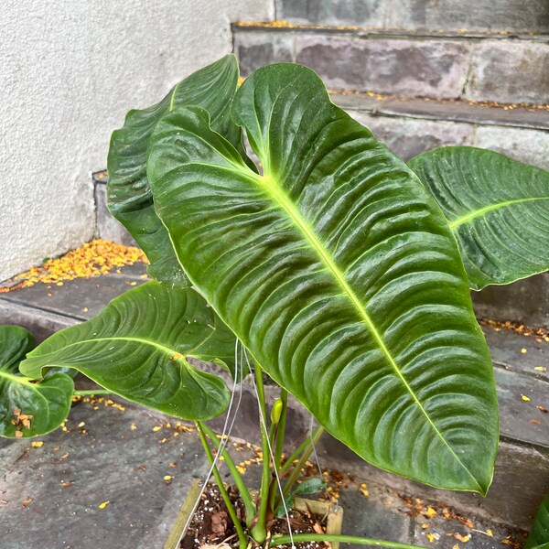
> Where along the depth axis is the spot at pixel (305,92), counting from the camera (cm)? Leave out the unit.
71.8
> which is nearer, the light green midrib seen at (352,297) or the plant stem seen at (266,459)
light green midrib
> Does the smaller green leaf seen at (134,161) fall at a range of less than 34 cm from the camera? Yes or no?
no
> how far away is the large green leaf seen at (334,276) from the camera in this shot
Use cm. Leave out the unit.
68.7
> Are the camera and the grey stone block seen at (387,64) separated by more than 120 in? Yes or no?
no
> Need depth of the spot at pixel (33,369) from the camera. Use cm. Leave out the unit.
82.6
